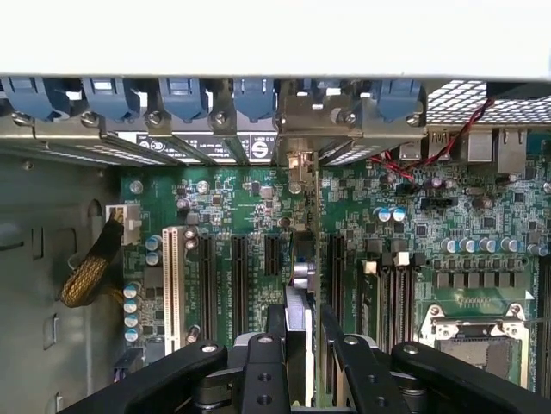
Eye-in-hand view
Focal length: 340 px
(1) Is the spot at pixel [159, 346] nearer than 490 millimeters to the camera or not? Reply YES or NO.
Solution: YES
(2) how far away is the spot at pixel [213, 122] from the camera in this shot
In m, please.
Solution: 0.105 meters
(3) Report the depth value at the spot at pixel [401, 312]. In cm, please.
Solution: 22.0 centimeters
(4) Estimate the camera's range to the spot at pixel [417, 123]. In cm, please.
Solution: 10.8 centimeters
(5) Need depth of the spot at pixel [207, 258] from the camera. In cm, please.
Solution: 20.9 centimeters
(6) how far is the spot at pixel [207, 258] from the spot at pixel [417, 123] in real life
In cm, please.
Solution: 14.5 centimeters
